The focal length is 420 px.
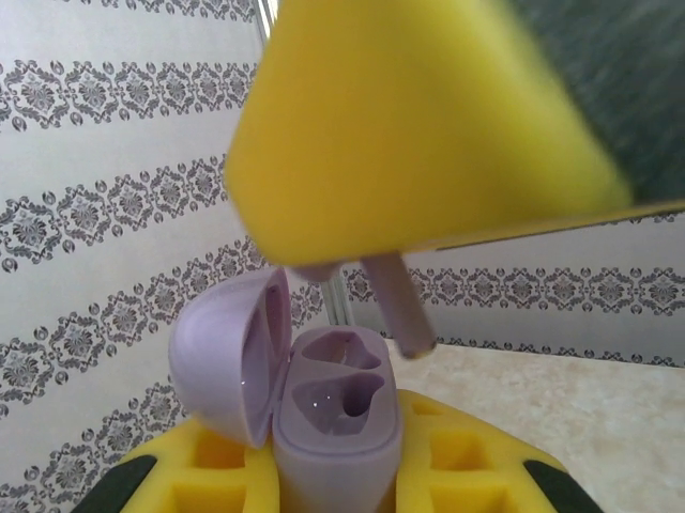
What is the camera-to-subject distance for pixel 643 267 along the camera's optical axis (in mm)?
560

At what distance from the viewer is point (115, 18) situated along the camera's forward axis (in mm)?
518

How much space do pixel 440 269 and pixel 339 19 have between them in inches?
28.25

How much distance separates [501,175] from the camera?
0.097ft

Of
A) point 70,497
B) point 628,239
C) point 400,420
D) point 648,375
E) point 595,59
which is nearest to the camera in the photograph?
point 595,59

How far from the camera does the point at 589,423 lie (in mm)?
465

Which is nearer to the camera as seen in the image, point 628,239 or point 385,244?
point 385,244

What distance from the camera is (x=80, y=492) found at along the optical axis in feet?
1.551

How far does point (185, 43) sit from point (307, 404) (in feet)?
2.171

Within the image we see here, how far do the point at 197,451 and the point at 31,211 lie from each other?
488 mm

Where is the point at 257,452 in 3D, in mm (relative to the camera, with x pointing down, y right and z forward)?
(30, -12, 65)

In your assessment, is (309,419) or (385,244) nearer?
(385,244)

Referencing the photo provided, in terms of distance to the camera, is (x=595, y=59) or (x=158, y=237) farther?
(x=158, y=237)

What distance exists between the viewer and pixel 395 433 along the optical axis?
6.3 cm

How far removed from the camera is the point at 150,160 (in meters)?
0.554

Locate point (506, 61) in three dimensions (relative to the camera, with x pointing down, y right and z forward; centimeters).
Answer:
(-1.3, 1.2, 2.8)

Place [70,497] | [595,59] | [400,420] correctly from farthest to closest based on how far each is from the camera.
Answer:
[70,497]
[400,420]
[595,59]

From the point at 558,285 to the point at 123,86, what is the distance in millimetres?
663

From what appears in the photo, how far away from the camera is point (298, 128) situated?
4.1 cm

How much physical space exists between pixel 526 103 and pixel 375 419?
0.052m

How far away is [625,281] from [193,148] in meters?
0.639

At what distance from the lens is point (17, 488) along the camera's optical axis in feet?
1.396

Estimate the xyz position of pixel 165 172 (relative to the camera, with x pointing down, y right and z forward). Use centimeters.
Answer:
(-11.9, -23.2, 57.1)
